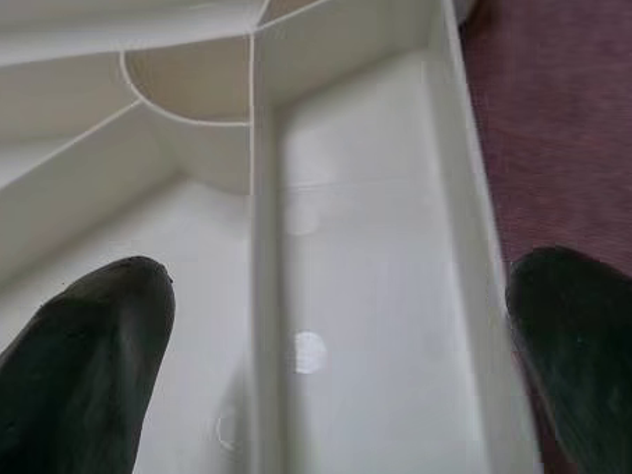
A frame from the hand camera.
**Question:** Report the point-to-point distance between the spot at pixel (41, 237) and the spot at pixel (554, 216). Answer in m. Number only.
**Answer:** 0.166

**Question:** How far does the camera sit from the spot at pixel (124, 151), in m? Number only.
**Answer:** 0.187

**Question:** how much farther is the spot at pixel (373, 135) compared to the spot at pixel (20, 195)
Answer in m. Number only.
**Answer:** 0.025

